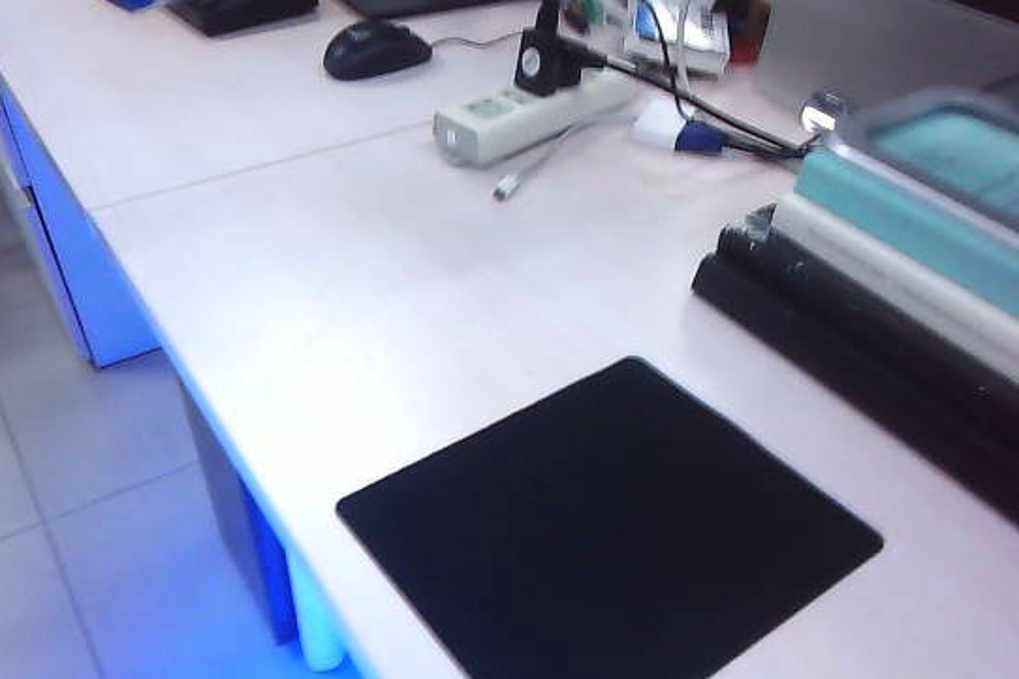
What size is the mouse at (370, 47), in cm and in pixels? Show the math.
Actual size ≈ 9.5 cm
Edge pixels: (324, 59), (417, 36)
Size in pixels = √((417 - 324)² + (59 - 36)²) = 96 px
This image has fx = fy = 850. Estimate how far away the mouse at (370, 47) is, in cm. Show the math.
Distance from the camera = focal length · actual size / size in pixels = 850 · 9.5 / 96 = 84.1 cm
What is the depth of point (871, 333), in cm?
48.9
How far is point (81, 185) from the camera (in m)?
0.681
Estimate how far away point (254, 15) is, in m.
0.908
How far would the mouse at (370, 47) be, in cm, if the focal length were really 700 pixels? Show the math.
Distance from the camera = focal length · actual size / size in pixels = 700 · 9.5 / 96 = 69.3 cm
